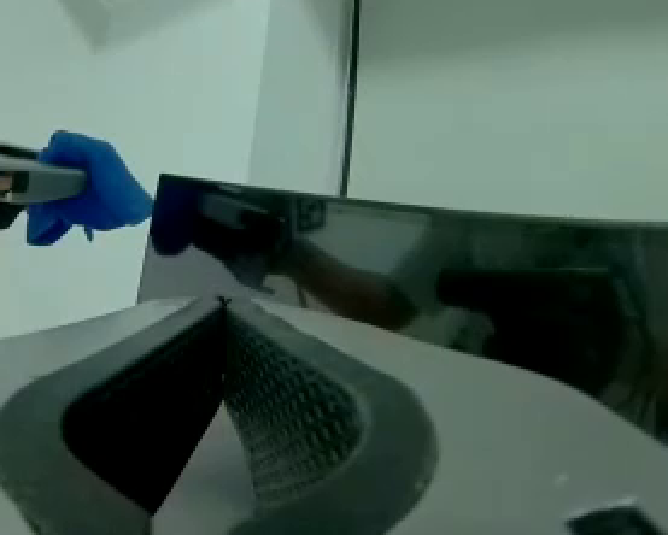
which is nearer, point [75, 3] or the cloth at [83, 186]
The cloth at [83, 186].
Estimate the real-world distance between the cloth at [83, 186] and point [1, 46].
0.873 m.
What is the direct line distance between point [75, 3] and point [162, 66]?
0.559 m.
